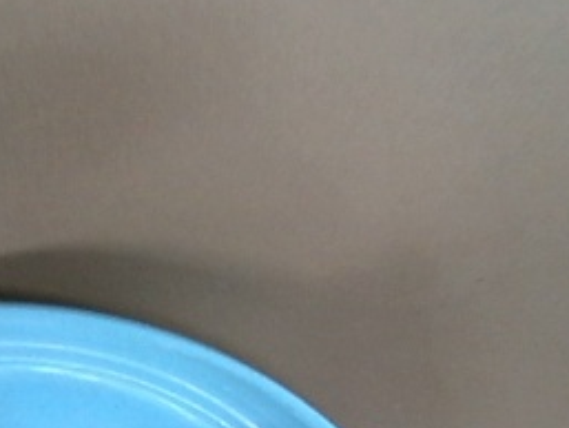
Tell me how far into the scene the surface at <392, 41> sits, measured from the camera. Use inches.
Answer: ~6.7 in
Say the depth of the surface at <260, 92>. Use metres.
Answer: ~0.169 m
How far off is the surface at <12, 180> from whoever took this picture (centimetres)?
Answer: ~16.5 cm
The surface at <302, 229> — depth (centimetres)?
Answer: ~17.9 cm
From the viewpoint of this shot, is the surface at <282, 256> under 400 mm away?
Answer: yes
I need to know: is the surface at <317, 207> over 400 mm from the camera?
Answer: no
